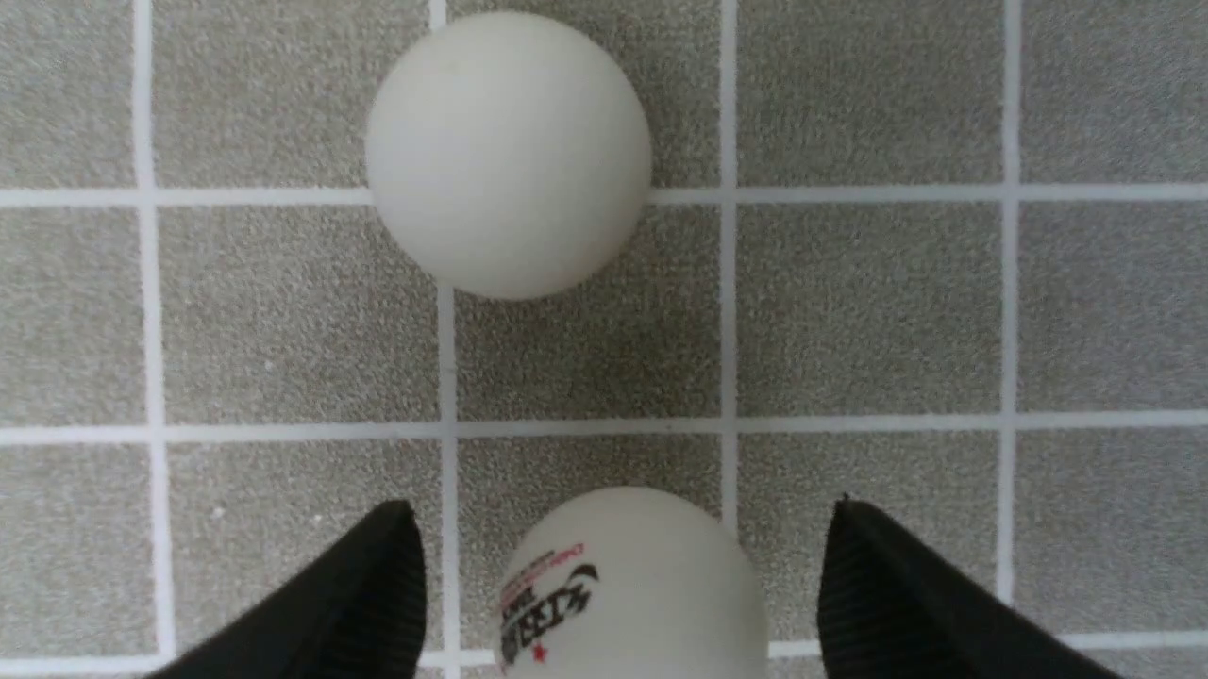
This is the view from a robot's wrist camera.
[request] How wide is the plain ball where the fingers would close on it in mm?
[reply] About 39 millimetres.
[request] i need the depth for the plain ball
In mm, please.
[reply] Maybe 108 millimetres.
